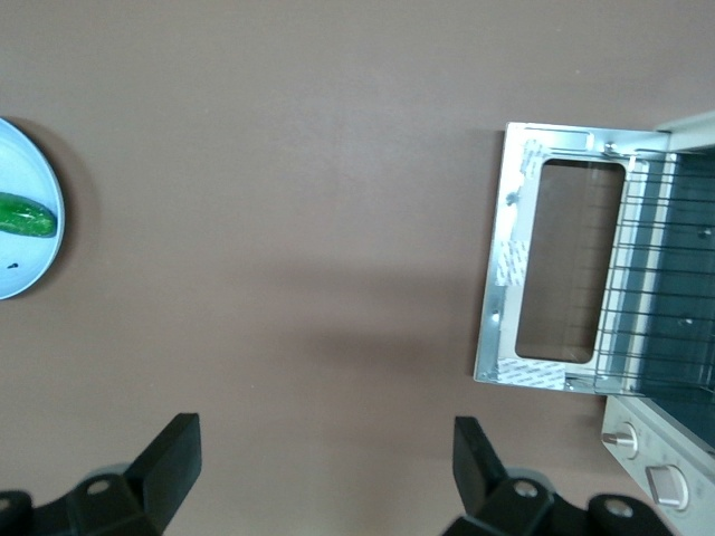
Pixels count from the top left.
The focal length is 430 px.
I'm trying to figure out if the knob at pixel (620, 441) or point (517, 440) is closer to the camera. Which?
The knob at pixel (620, 441).
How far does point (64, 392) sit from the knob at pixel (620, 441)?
65.5 cm.
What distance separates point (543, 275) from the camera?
50.3 cm.
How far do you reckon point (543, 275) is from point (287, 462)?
39.5 cm.
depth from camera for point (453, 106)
47.3 cm.
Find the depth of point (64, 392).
54.5 cm.
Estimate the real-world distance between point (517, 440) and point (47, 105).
68.7 cm.
